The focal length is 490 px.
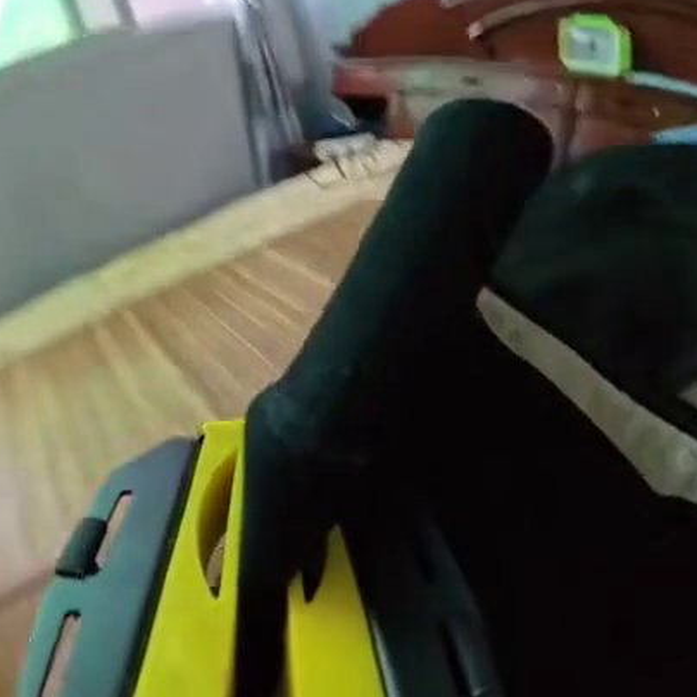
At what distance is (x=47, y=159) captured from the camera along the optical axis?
5.075 feet

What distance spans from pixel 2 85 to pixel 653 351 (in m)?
2.012

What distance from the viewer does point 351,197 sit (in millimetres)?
1353

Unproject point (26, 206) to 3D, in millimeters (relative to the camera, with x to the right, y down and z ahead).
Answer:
(-1164, -586, 1540)

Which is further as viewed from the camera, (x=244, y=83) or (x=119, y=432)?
(x=244, y=83)

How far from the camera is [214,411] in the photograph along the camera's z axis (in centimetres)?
65.0

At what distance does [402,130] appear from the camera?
1610mm

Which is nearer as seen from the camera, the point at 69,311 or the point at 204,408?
the point at 204,408

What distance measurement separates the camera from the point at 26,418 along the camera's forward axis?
0.690 m

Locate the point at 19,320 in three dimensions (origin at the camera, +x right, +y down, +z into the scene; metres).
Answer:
(-0.797, -0.099, 1.023)

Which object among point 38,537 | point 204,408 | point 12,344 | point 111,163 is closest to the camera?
point 38,537

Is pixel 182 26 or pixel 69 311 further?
pixel 182 26

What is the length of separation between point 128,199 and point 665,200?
187.8 centimetres

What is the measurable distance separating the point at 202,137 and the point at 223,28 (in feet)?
1.665

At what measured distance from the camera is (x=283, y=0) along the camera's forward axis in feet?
6.419

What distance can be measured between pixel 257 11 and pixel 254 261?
1534 mm

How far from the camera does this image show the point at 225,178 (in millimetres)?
2128

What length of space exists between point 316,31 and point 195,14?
53.2 cm

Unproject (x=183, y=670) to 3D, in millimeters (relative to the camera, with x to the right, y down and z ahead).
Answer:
(-23, 46, 57)

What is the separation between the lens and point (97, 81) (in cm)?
159.2

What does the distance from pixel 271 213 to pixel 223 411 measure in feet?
2.714

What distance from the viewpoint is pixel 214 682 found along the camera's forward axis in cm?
5.6

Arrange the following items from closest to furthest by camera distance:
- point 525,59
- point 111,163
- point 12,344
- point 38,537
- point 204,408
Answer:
point 38,537 → point 204,408 → point 12,344 → point 525,59 → point 111,163
